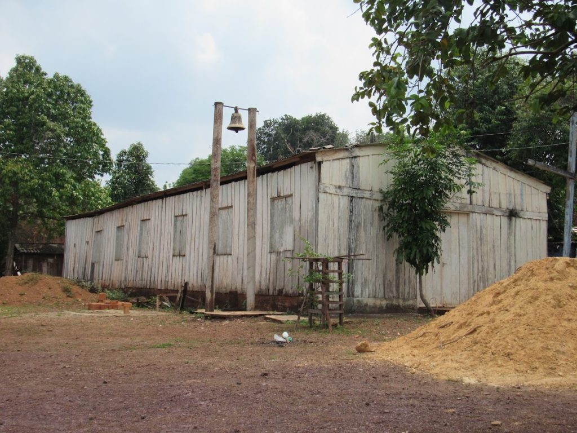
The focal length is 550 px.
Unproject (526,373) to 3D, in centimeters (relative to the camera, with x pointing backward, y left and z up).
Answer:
(-582, -254, -168)

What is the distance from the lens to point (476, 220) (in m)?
14.8

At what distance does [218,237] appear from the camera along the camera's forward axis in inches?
605

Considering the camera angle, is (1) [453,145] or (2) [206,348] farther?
(1) [453,145]

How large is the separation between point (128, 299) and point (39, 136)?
38.7 feet

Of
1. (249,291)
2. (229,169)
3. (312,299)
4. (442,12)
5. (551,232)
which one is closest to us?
(442,12)

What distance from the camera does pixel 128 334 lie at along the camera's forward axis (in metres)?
9.99

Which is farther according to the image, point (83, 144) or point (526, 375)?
point (83, 144)

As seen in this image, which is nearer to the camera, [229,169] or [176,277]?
[176,277]

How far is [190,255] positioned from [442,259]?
7.34m

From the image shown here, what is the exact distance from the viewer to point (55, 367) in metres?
6.59

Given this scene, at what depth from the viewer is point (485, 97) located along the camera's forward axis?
70.5ft

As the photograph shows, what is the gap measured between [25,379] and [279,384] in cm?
278

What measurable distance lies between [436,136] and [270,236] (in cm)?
459

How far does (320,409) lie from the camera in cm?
452

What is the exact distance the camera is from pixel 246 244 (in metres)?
13.8

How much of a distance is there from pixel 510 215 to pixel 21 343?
499 inches

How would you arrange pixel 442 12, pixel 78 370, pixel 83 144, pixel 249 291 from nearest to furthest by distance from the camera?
pixel 442 12
pixel 78 370
pixel 249 291
pixel 83 144

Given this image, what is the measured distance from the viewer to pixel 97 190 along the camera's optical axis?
90.0 ft

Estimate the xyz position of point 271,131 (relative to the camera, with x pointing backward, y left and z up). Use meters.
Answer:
(-40.03, 1.26, 6.27)

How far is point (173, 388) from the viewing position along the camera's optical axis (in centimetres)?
531

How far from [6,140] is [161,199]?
11.7 metres

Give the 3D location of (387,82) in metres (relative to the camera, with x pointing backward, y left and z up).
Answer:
(-4.92, -0.89, 1.21)
